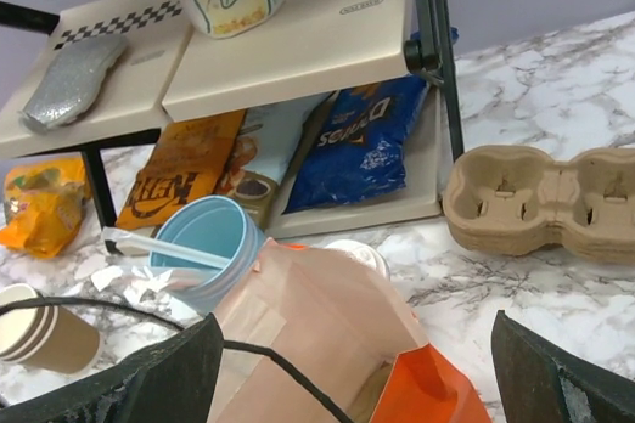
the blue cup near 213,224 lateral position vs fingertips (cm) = left by 16.2
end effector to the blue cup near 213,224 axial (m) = 0.282
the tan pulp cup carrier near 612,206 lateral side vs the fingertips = right
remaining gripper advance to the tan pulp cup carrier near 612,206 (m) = 0.270
